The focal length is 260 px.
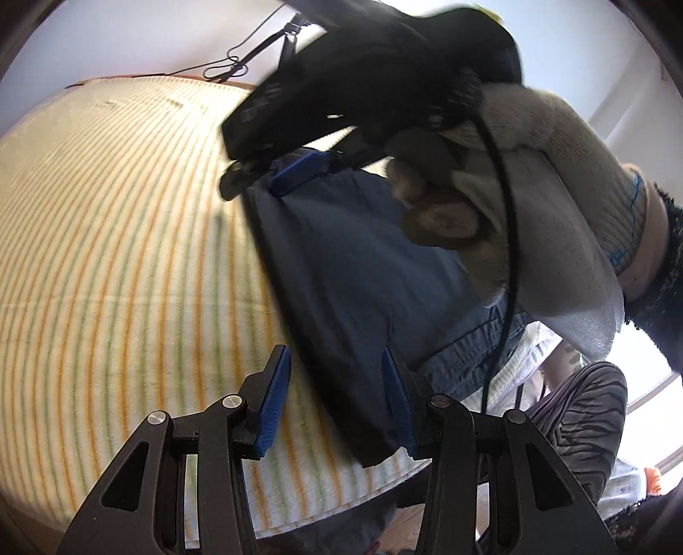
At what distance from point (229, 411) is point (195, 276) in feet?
0.279

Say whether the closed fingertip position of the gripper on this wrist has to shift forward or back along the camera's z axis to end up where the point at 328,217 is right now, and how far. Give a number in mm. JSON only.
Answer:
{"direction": "forward", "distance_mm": 62}

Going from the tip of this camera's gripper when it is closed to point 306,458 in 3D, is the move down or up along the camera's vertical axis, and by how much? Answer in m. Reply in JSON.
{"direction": "down", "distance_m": 0.046}

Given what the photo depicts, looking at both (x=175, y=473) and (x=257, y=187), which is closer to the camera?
(x=175, y=473)

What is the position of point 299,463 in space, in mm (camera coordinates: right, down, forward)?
(-18, 82, 98)

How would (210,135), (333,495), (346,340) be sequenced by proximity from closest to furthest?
(333,495) → (346,340) → (210,135)

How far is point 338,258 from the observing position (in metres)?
0.171

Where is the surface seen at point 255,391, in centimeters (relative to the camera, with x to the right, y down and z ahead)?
(-2.8, 3.7, 8.1)

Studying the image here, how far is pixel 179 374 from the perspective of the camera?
9.6cm

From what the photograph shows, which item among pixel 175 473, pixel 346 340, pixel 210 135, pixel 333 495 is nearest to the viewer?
pixel 175 473

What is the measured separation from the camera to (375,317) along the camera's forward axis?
0.154 metres

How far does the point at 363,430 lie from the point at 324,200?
0.166 metres

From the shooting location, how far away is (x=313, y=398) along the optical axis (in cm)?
12.1

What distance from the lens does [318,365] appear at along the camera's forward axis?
4.82 inches

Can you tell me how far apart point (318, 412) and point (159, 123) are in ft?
0.970

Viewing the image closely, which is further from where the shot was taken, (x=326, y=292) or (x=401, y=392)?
(x=326, y=292)

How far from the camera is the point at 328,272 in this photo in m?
0.162

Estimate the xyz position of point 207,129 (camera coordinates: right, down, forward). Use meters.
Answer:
(-0.136, -0.157, 0.214)

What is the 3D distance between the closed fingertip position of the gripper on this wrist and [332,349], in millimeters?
5

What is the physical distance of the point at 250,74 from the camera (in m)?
0.385

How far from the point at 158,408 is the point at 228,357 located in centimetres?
4.3

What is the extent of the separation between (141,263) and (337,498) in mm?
155

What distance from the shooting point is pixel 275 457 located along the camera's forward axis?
9.5cm

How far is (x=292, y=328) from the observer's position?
13.7 centimetres

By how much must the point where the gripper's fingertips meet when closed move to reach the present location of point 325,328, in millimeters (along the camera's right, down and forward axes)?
(-7, -11, 4)

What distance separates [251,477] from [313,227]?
0.155m
